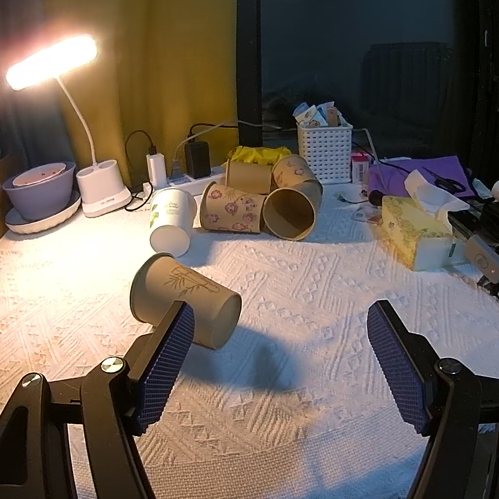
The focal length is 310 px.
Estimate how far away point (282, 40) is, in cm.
61.5
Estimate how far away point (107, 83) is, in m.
0.455
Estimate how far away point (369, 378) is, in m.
0.216
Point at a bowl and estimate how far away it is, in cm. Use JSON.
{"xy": [41, 200], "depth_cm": 42.1}
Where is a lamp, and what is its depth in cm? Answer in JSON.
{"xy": [104, 193], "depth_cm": 52.7}
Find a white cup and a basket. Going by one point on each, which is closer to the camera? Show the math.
White cup: pixel (173, 209), depth ≈ 38.0 cm
Basket: pixel (324, 148), depth ≈ 56.2 cm
Compare the depths: 38.0 < 56.2
Closer to the camera: white cup
